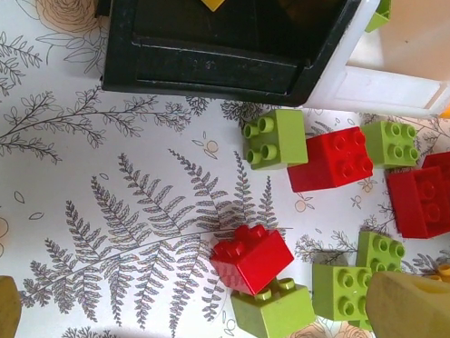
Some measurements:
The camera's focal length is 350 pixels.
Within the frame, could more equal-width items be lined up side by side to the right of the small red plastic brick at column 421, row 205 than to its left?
no

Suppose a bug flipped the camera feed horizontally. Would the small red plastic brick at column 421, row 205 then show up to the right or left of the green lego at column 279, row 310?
left

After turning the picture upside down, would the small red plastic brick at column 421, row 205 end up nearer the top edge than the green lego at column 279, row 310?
no

